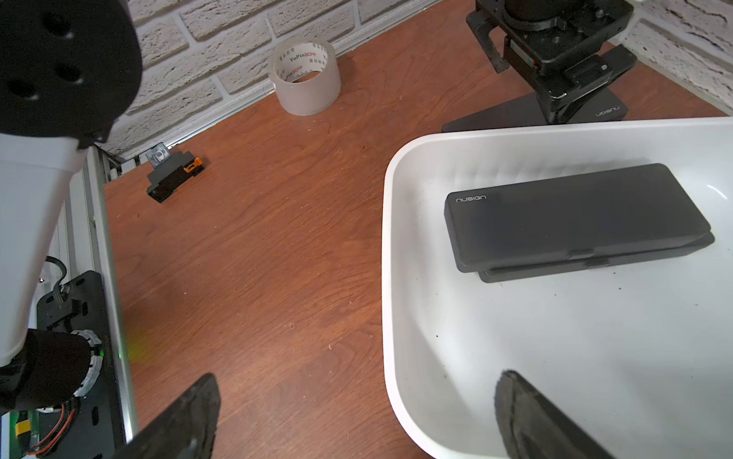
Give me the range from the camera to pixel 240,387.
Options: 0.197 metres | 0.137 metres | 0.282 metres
0.282 metres

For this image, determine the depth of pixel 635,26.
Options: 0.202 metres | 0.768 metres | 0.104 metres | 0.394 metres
0.394 metres

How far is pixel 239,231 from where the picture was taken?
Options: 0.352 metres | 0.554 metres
0.352 metres

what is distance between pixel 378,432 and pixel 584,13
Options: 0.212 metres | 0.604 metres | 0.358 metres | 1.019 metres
0.358 metres

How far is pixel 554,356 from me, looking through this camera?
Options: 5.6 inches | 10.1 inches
10.1 inches

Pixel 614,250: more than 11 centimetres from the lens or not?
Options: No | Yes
Yes

